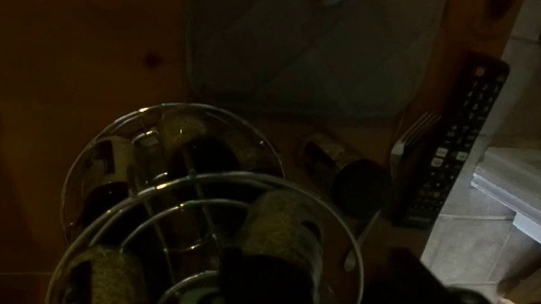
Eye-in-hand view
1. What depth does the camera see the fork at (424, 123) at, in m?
About 0.411 m from the camera.
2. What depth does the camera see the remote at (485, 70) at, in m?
About 0.386 m from the camera.
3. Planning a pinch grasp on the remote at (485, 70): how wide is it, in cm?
Probably around 4.1 cm.
